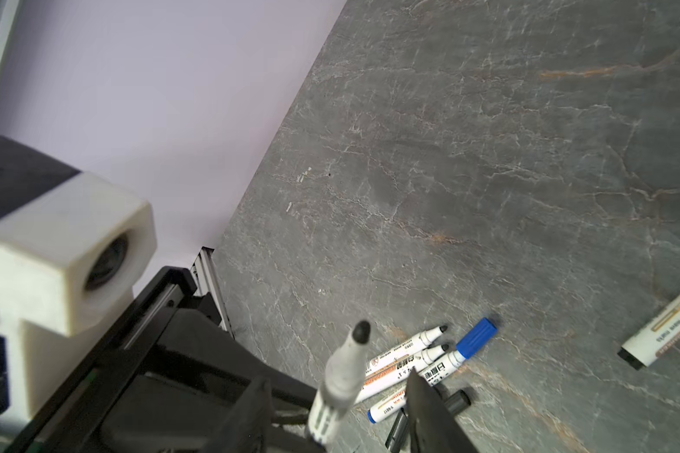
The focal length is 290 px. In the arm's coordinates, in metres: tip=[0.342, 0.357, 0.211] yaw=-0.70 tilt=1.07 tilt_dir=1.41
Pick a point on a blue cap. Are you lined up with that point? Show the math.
Blue cap: at (485, 330)
Going straight down, the gripper lands at: (353, 390)
Error right in the picture ≈ -0.006 m (as if seen from straight overhead; perspective puts the point's pixel right of the landing spot)
Error up in the picture ≈ 0.026 m
Picture right, in the arm's axes = (cos(yaw), sin(yaw)) = (cos(-0.70), sin(-0.70)) = (0.765, -0.644)
Picture up, in the arm's axes = (-sin(yaw), cos(yaw)) = (0.644, 0.765)
Move = error right × picture right + error up × picture up = -0.006 × (0.765, -0.644) + 0.026 × (0.644, 0.765) = (0.012, 0.024) m
New position = tip + move = (0.342, 0.357) + (0.012, 0.024) = (0.354, 0.381) m
Distance to move = √(0.012² + 0.024²) = 0.027 m
Lined up (within 0.02 m)? 0.027 ≥ 0.02, so no
